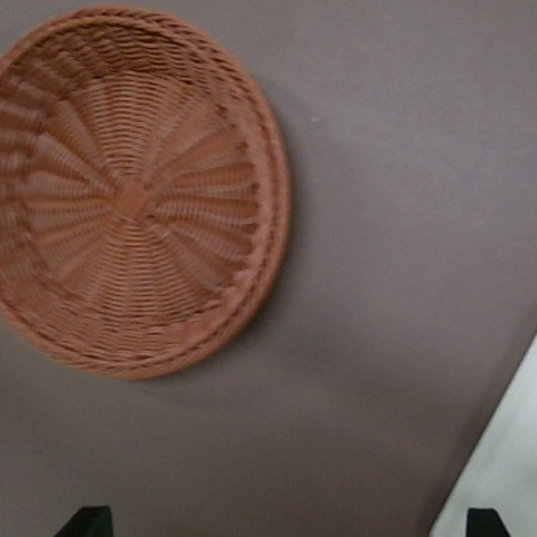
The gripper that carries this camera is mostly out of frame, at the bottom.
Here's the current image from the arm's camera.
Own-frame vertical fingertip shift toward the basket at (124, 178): up
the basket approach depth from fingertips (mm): 378
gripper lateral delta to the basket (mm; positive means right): -172
